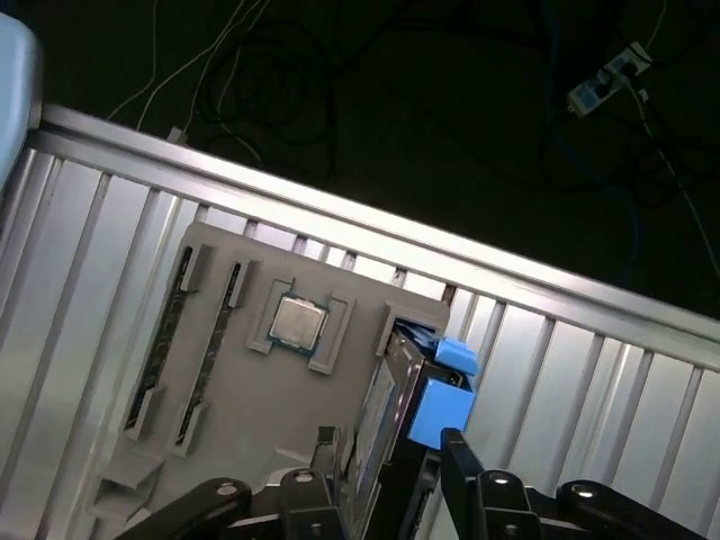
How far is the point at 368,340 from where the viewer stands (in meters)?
0.330

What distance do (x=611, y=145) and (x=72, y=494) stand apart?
1324mm

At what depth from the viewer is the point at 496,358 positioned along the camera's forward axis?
1.112 feet

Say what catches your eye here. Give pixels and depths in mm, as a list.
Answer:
- grey holder (226, 339): 332 mm
- disk (441, 408): 179 mm
- processor chip (298, 324): 319 mm

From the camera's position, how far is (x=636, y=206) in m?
1.175

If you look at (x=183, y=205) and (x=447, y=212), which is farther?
(x=447, y=212)

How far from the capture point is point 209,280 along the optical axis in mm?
332

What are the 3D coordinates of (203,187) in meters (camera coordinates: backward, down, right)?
(-0.342, -0.069, -0.121)

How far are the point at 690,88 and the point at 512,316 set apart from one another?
48.89 inches

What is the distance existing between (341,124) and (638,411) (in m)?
1.018

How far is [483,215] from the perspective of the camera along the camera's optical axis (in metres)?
1.176

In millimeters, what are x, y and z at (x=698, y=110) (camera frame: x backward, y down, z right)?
(-1168, -439, 898)

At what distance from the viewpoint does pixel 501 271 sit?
340 mm

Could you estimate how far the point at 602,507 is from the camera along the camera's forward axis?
9.9cm

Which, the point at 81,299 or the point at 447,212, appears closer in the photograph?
the point at 81,299

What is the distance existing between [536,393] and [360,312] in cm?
14.8

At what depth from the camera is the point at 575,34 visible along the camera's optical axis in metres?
1.167
